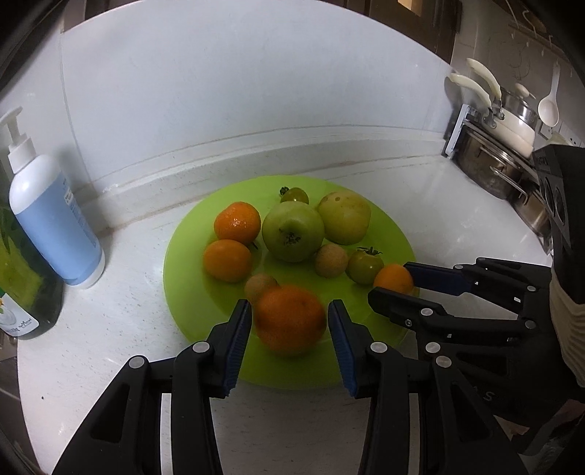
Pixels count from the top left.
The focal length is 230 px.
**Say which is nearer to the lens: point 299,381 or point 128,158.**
Point 299,381 is closer.

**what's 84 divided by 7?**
it's 12

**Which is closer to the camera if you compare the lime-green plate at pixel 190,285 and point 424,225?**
The lime-green plate at pixel 190,285 is closer to the camera.

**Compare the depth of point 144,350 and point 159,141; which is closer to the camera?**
That's point 144,350.

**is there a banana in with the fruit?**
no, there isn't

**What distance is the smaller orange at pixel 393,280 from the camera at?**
I'd say 146 millimeters.

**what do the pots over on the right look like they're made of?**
shiny metal, probably steel

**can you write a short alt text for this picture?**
a black robotic gripper reaches over a round green dish of assorted fruit on a white surface.

